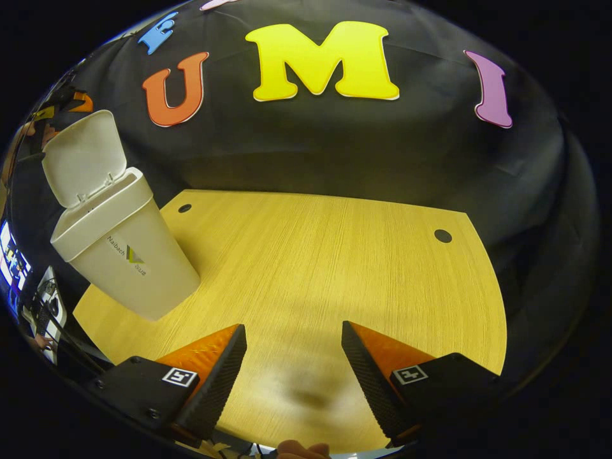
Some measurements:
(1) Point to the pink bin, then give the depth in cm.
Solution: No pink bin in view, so I can't say.
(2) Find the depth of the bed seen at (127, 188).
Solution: This photo doesn't show any bed.
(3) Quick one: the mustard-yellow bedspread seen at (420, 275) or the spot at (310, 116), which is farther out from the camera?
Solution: There isn't a mustard-yellow bedspread in this view.
